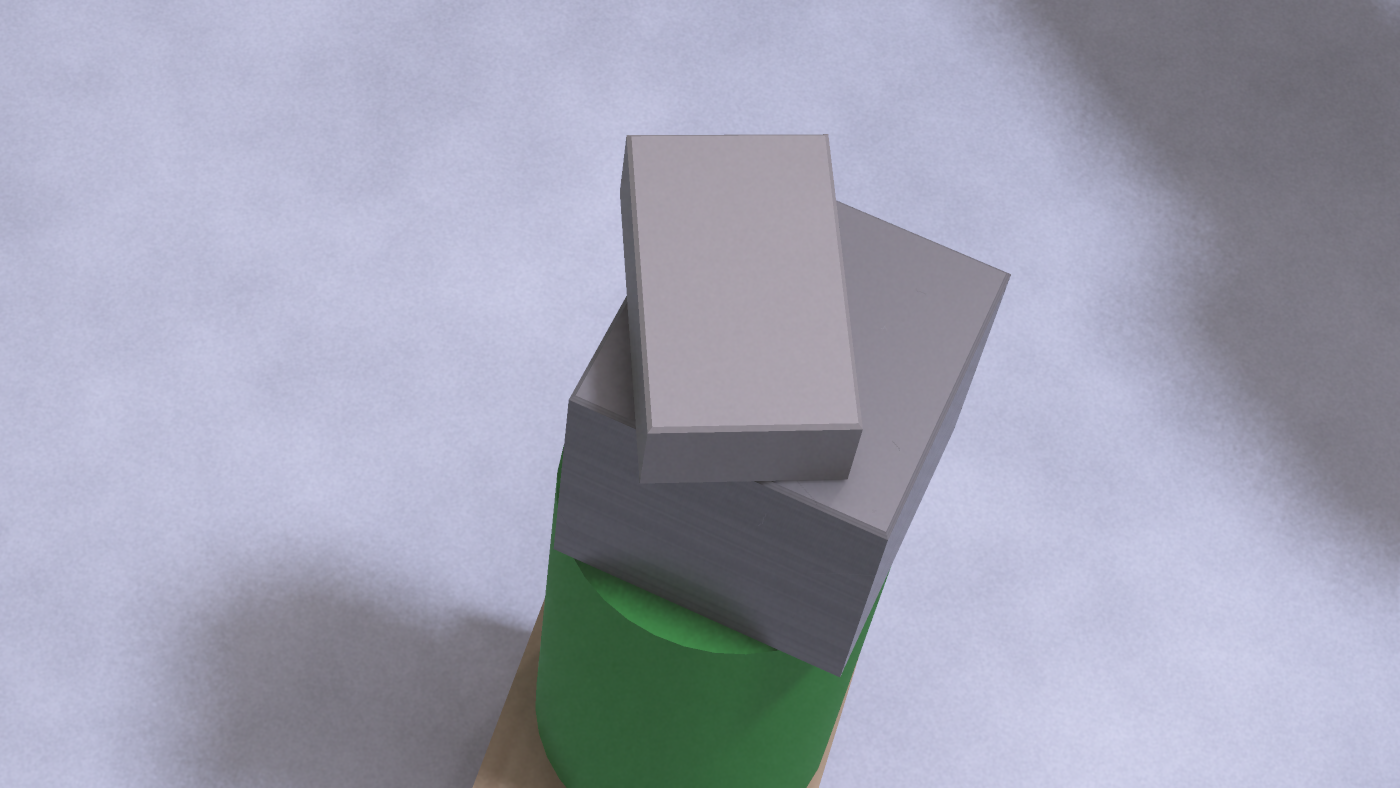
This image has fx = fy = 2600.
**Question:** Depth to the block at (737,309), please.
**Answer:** 297 mm

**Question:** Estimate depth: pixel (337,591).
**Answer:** 467 mm

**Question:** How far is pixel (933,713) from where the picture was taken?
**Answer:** 466 mm

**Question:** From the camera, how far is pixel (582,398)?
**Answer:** 304 mm

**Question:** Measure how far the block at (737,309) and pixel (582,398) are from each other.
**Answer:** 22 mm

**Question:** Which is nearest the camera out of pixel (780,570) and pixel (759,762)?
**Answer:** Pixel (780,570)

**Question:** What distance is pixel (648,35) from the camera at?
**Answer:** 535 mm

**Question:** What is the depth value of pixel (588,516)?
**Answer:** 327 mm

